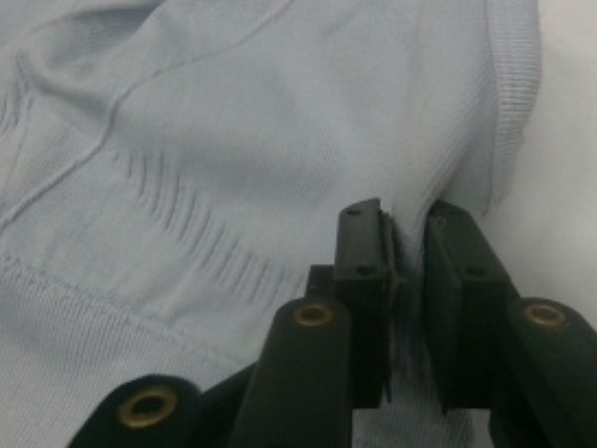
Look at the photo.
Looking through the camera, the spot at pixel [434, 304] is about 0.09 meters away.
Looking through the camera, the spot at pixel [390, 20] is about 0.18 meters away.
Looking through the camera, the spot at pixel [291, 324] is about 0.07 meters away.
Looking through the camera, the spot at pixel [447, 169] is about 0.10 meters away.
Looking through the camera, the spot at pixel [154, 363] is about 0.14 meters away.
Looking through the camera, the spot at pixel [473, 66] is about 0.10 meters away.
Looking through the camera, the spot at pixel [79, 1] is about 0.23 meters away.
